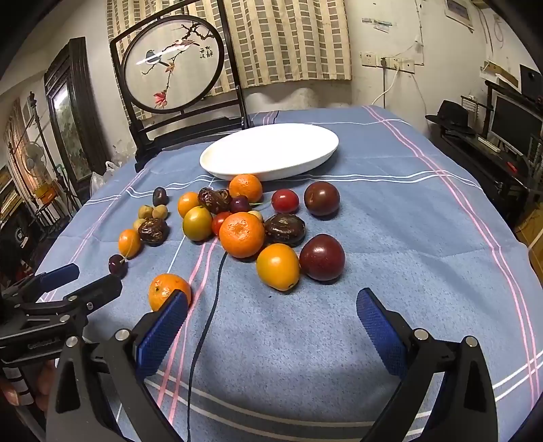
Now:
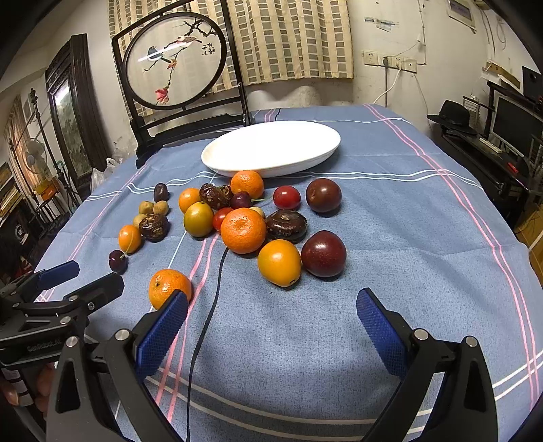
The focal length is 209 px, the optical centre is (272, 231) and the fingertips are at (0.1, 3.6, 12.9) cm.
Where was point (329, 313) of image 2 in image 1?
[328, 317]
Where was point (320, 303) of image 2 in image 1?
[319, 306]
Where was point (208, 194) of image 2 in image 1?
[207, 198]
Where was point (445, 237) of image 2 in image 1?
[444, 239]
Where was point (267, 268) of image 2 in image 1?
[266, 272]
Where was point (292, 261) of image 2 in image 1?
[290, 265]
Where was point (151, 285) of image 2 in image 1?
[150, 290]
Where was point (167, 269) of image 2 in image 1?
[167, 274]
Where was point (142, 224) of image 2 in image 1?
[142, 228]
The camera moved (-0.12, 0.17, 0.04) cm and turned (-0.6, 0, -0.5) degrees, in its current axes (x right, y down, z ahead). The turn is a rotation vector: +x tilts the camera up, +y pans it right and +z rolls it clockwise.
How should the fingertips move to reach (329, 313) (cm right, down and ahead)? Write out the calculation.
Same point in image 1: (328, 317)
Lens distortion: small
Without the rotation = (328, 317) rotated by (0.6, 0, 0.5) degrees = (327, 315)
Shift in x = 327 - 329 = -2 px, too small to triangulate
Depth ~ 15.1 cm
Right of the camera ~ 4.5 cm
Down from the camera ~ 6.5 cm
Offset = (right, down, depth) - fingertips = (4.5, 6.5, 15.1) - (0.1, 3.6, 12.9) = (4.4, 2.9, 2.2) cm
Is that point where the fingertips would close? no
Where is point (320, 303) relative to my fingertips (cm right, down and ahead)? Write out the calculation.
Same point in image 1: (319, 306)
Lens distortion: small
Without the rotation = (319, 306) rotated by (0.6, 0, 0.5) degrees = (318, 304)
Shift in x = 318 - 320 = -2 px, too small to triangulate
Depth ~ 16.0 cm
Right of the camera ~ 3.9 cm
Down from the camera ~ 5.8 cm
Offset = (right, down, depth) - fingertips = (3.9, 5.8, 16.0) - (0.1, 3.6, 12.9) = (3.8, 2.2, 3.1) cm
Is that point where the fingertips would close? no
